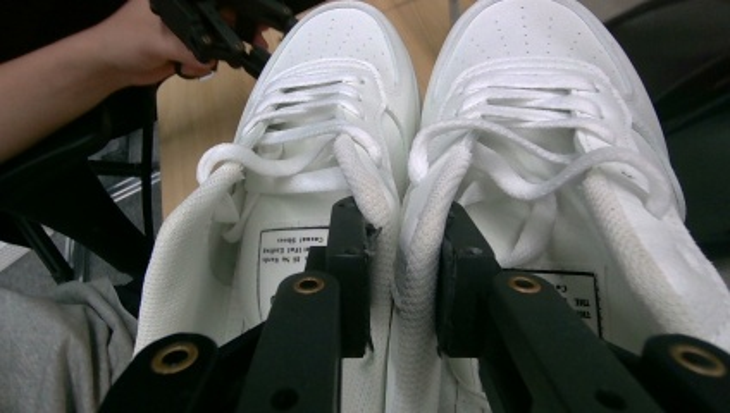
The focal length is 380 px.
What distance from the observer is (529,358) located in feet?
0.183

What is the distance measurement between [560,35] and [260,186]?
0.474ft

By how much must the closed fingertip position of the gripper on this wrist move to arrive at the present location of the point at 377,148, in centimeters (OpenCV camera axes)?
(-0.4, -2.5, 0.8)

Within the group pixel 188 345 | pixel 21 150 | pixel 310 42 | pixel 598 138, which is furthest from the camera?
pixel 21 150

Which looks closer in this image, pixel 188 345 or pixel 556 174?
pixel 188 345

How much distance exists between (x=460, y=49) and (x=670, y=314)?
13.5 centimetres

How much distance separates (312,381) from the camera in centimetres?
5.0

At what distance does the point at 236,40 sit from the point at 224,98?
198 mm

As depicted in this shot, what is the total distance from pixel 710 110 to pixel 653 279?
10.48 inches

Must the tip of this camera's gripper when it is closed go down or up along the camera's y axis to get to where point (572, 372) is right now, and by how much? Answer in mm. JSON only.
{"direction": "down", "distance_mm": 16}

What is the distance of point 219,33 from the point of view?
27.6 cm

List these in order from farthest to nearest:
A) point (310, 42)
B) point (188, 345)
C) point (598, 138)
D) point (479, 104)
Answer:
point (310, 42) → point (479, 104) → point (598, 138) → point (188, 345)

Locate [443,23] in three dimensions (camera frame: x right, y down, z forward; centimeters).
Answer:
(9.0, -20.8, 42.4)

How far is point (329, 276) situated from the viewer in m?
0.072

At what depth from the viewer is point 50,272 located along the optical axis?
1293mm

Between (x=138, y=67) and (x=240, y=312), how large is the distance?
0.920ft

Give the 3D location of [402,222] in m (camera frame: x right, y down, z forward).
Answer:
(0.011, 0.005, 0.104)

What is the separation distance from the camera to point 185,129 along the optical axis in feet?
1.484

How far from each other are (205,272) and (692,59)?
36.1cm

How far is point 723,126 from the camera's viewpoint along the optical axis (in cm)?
25.1

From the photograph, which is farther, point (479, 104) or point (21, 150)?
point (21, 150)

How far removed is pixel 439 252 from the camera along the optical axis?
0.087 metres

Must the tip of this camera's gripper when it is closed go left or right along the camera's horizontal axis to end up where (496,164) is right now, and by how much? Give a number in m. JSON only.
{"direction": "right", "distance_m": 0.032}

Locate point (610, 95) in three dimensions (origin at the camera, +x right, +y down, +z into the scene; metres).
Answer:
(0.085, -0.038, 0.129)

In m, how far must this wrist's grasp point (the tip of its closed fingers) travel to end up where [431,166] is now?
0.022

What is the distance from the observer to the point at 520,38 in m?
0.166

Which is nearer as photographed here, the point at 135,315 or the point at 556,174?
the point at 556,174
